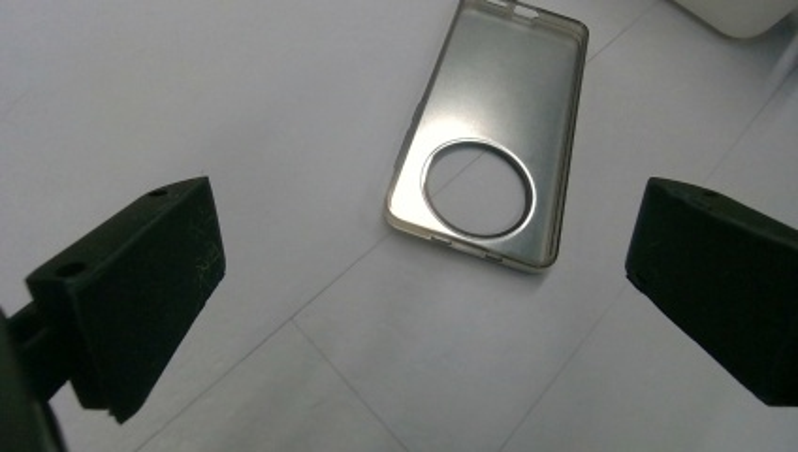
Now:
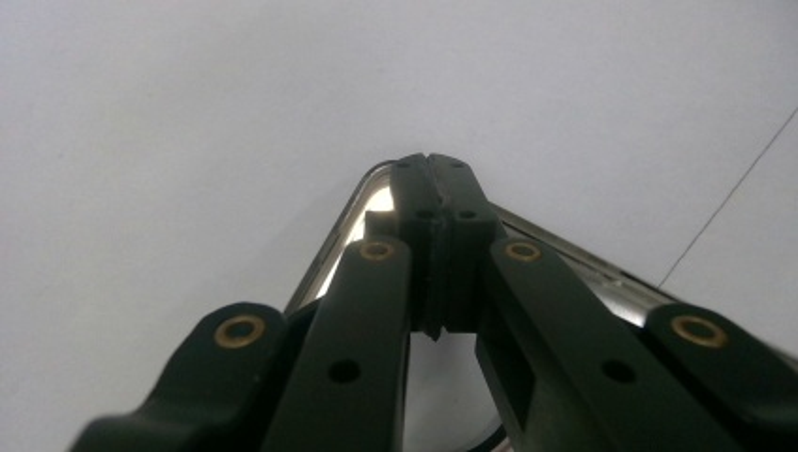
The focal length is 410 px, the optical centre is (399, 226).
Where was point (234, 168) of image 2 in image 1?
[303, 52]
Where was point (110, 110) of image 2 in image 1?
[237, 20]
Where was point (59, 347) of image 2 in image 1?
[207, 118]
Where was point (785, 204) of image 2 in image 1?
[586, 97]
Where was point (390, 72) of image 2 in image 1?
[388, 20]
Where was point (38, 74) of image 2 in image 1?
[199, 0]
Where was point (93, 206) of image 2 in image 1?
[227, 60]
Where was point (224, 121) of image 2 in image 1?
[299, 31]
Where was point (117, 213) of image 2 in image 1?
[240, 65]
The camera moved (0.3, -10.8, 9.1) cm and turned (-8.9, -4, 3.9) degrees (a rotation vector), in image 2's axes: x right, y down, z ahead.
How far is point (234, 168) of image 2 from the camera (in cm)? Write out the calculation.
Same point in image 1: (303, 52)
Lens distortion: small
With the camera's turn undone = (303, 52) rotated by (8.9, 4, -3.9) degrees = (312, -19)
Disparity in y = -19 − 168 = -187 px
Pixels from centre = -19 − 226 = -245 px
Depth = (focal length × move down − pixels from centre × move ahead) / disparity = (410 × (-10.8) − (-245) × 9.1) / (-187) = (-4428 − (-2229.5)) / (-187) = -2198.5 / (-187) = 11.8 cm
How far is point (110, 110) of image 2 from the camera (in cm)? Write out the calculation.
Same point in image 1: (237, 20)
Lens distortion: small
With the camera's turn undone = (237, 20) rotated by (8.9, 4, -3.9) degrees = (239, -48)
Disparity in y = -48 − 110 = -158 px
Pixels from centre = -48 − 226 = -274 px
Depth = (focal length × move down − pixels from centre × move ahead) / disparity = (410 × (-10.8) − (-274) × 9.1) / (-158) = (-4428 − (-2493.4)) / (-158) = -1934.6 / (-158) = 12.2 cm
